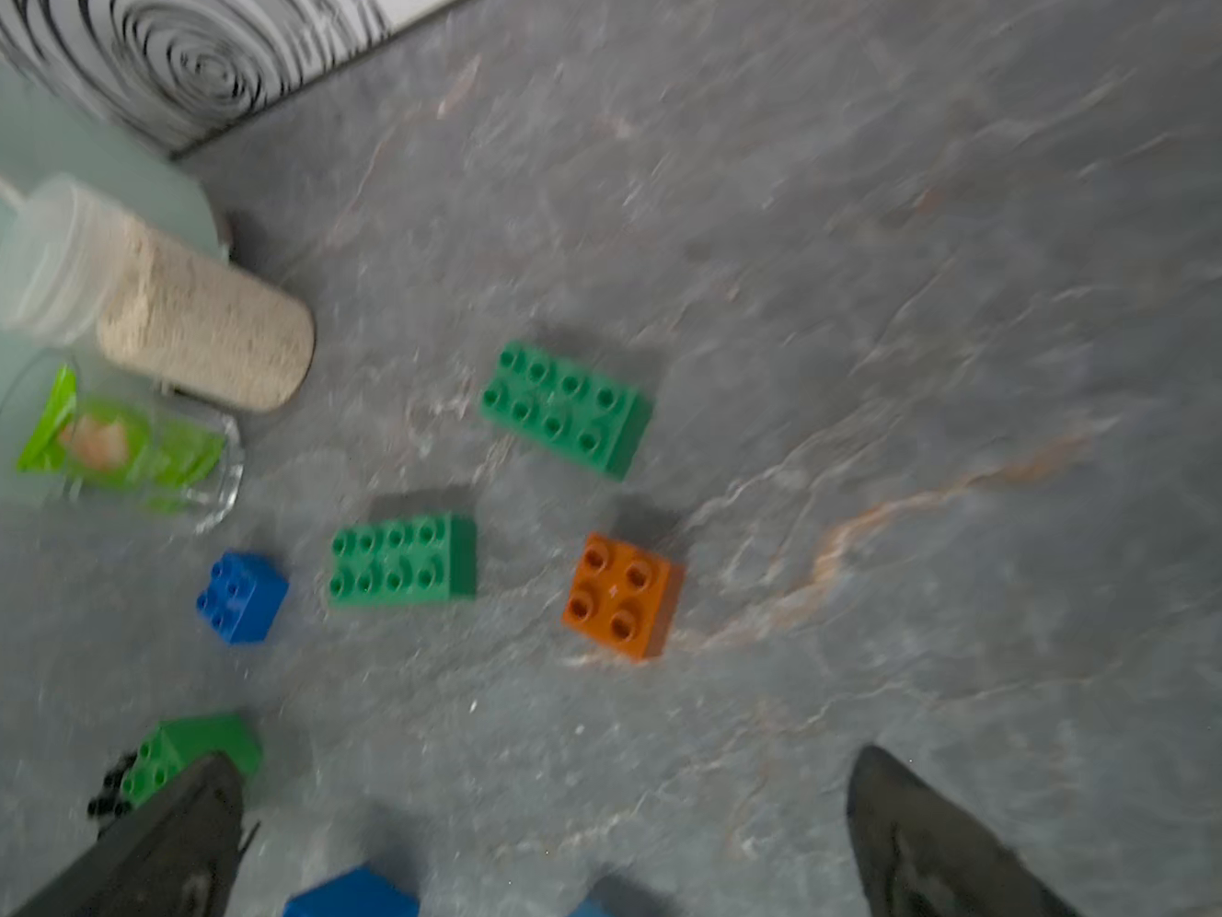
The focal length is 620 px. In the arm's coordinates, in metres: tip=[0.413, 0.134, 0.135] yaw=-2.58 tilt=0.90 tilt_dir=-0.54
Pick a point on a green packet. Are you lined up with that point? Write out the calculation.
Green packet: pixel (94, 437)
Going straight down, the gripper lands at: (741, 706)
Error right in the picture ~ -0.294 m
Error up in the picture ~ 0.107 m
Picture right, in the arm's axes = (cos(yaw), sin(yaw)) = (cos(-2.58), sin(-2.58)) = (-0.846, -0.533)
Picture up, in the arm's axes = (-sin(yaw), cos(yaw)) = (0.533, -0.846)
Move = error right * picture right + error up * picture up = -0.294 * (-0.846, -0.533) + 0.107 * (0.533, -0.846) = (0.306, 0.066) m
Goal = tip + move = (0.413, 0.134) + (0.306, 0.066) = (0.719, 0.200) m
Length of the move = sqrt(0.306**2 + 0.066**2) = 0.313 m
Lined up (within 0.02 m)? 0.313 >= 0.02, so no
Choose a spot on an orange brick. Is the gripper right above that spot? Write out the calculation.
Orange brick: pixel (621, 602)
Going straight down, the gripper lands at: (741, 706)
Error right in the picture ~ -0.032 m
Error up in the picture ~ 0.031 m
Picture right, in the arm's axes = (cos(yaw), sin(yaw)) = (cos(-2.58), sin(-2.58)) = (-0.846, -0.533)
Picture up, in the arm's axes = (-sin(yaw), cos(yaw)) = (0.533, -0.846)
Move = error right * picture right + error up * picture up = -0.032 * (-0.846, -0.533) + 0.031 * (0.533, -0.846) = (0.044, -0.009) m
Goal = tip + move = (0.413, 0.134) + (0.044, -0.009) = (0.457, 0.125) m
Length of the move = sqrt(0.044**2 + (-0.009)**2) = 0.045 m
Lined up (within 0.02 m)? 0.045 >= 0.02, so no
